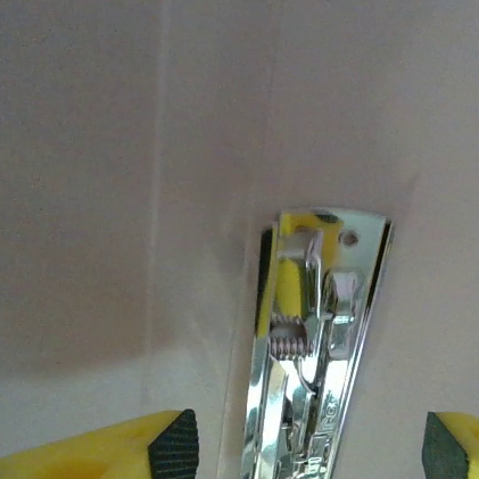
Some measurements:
[request] Give the pixel coordinates of a clip.
[reply] (310, 357)
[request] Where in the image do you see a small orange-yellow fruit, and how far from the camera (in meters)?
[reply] I can't see the small orange-yellow fruit here.
